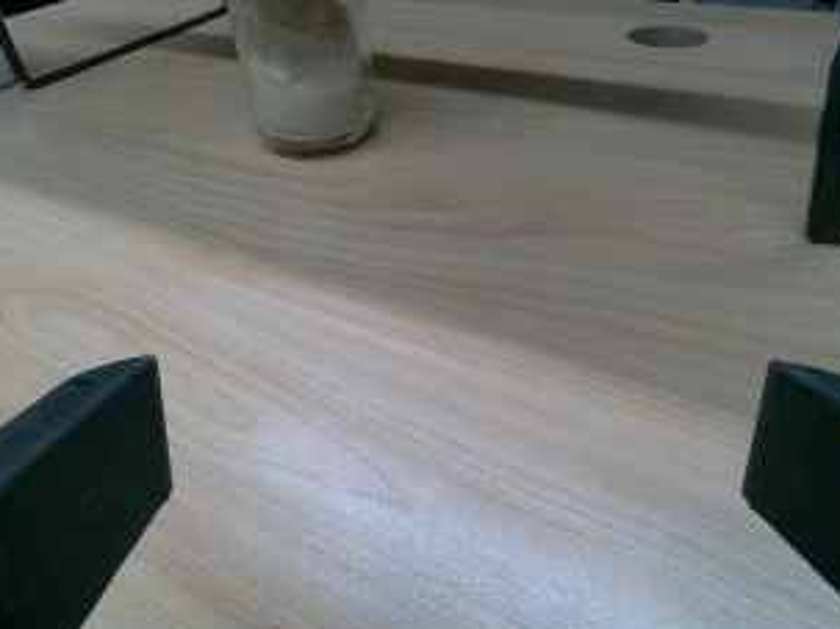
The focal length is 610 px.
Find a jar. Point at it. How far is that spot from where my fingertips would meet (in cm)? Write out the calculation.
Where the fingertips would meet: at (448, 367), depth ≈ 11.2 cm
Jar: at (300, 37), depth ≈ 30.9 cm
Forward = object depth - fingertip depth = 30.9 - 11.2 = 19.7 cm
Right of the fingertips ≈ -6.0 cm
Down from the fingertips ≈ -15.8 cm
Distance = √(forward² + right² + down²) = √(19.7² + (-6.0)² + (-15.8)²) = 26.0 cm
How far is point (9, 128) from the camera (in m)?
0.401
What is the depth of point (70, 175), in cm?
34.5
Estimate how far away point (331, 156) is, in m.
0.350
